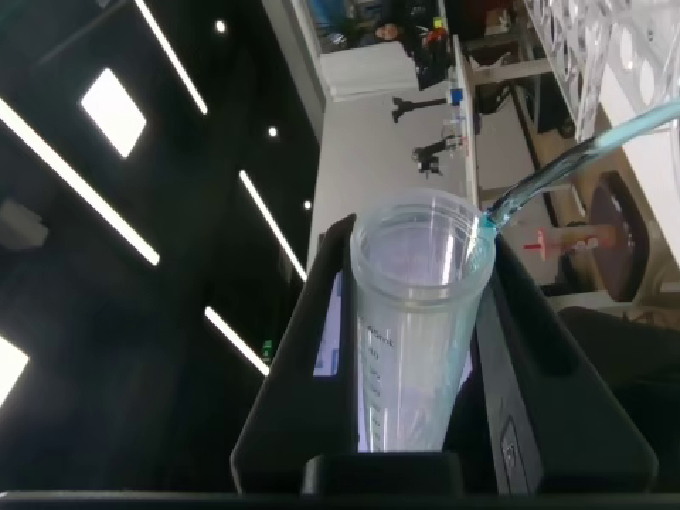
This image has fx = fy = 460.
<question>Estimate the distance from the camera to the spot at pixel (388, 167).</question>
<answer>About 13.3 feet</answer>
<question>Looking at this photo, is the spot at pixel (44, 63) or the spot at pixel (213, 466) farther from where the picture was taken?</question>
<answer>The spot at pixel (213, 466)</answer>
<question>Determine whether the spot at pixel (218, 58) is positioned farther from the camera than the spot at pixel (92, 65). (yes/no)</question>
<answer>Yes</answer>
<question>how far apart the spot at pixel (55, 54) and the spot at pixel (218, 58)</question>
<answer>About 5.7 feet</answer>
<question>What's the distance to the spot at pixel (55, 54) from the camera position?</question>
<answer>About 10.7 feet</answer>
